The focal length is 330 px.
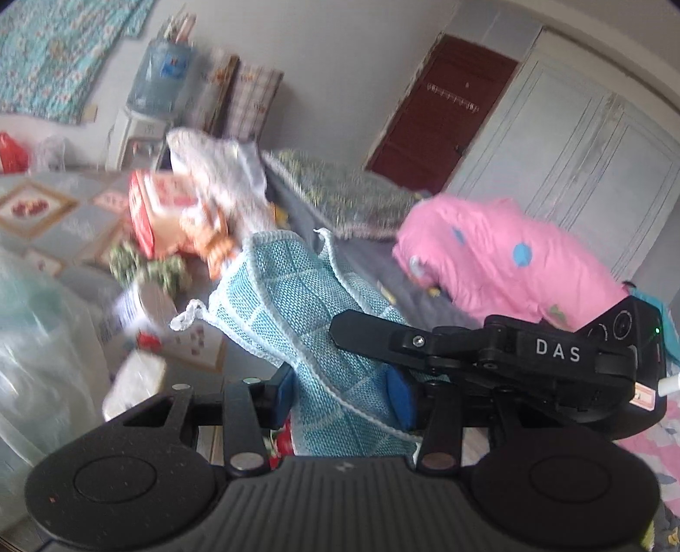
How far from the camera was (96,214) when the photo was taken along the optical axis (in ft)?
1.200

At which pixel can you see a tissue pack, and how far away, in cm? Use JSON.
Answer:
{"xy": [131, 381], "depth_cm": 15.3}

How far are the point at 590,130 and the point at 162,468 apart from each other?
112.92 inches

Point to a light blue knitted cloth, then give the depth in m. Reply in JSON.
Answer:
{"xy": [296, 307], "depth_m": 0.147}

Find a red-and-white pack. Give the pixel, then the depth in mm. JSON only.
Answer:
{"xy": [157, 203], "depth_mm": 367}

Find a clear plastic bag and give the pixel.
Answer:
(32, 342)

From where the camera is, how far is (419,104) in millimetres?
2674

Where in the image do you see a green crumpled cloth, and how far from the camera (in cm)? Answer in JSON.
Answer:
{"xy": [148, 268], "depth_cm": 29.4}

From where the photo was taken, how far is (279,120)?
2.063 meters

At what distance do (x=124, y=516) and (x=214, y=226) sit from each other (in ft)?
1.161

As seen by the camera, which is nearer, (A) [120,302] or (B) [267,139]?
(A) [120,302]

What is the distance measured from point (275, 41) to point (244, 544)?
2194mm

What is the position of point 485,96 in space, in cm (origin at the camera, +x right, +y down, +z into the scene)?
(123.5, -156.5, 230.3)

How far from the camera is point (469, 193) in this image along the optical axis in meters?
2.502

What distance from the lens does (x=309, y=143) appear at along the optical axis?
240.6 cm

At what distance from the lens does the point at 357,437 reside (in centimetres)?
12.4

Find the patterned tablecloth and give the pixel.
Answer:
[32, 211]

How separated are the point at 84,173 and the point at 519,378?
65.1 centimetres

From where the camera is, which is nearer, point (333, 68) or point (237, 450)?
point (237, 450)

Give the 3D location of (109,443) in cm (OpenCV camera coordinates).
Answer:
(-5.4, 3.8, 5.5)

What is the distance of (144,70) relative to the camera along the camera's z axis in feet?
3.668

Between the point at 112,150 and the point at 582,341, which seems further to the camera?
the point at 112,150

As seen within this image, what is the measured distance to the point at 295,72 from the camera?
186.3cm
